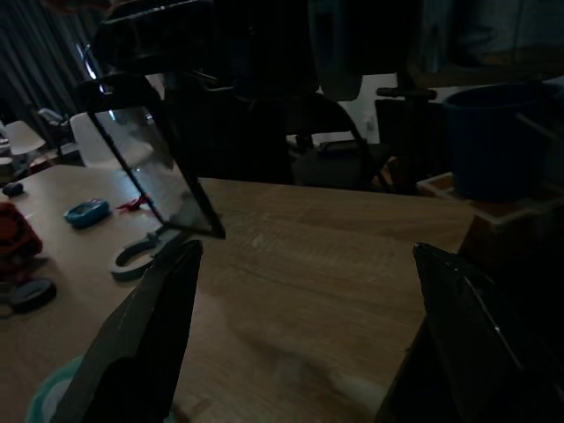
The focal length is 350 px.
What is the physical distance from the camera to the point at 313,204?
16.17 inches

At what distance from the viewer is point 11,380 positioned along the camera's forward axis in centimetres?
28.1

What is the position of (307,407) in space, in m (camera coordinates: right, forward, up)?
(0.014, 0.202, -0.111)

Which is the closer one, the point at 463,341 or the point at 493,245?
the point at 463,341

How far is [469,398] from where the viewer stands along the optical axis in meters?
0.073

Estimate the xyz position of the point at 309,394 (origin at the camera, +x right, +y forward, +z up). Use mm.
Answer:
(15, 209, -107)

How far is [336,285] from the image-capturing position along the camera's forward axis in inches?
11.11

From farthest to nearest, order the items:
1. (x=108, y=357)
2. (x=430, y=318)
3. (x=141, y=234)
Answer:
(x=141, y=234)
(x=430, y=318)
(x=108, y=357)

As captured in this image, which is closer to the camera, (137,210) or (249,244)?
(249,244)

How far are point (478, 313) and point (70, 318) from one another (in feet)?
1.204

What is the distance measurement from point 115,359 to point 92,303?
0.334 metres

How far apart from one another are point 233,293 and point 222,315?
2.5cm

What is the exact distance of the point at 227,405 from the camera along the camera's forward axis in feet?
0.705

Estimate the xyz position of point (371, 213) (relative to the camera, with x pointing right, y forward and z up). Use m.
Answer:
(0.089, 0.361, 0.000)

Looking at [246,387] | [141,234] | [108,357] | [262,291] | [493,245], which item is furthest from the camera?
[493,245]

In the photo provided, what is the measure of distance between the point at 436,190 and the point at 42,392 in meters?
1.050

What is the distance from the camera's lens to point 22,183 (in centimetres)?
88.3

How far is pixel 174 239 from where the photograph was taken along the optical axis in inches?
15.95

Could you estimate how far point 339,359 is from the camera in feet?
0.736

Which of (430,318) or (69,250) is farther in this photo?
(69,250)

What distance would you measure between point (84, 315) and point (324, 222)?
25.2cm

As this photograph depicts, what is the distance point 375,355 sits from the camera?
8.65 inches

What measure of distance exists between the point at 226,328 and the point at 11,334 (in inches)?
9.02
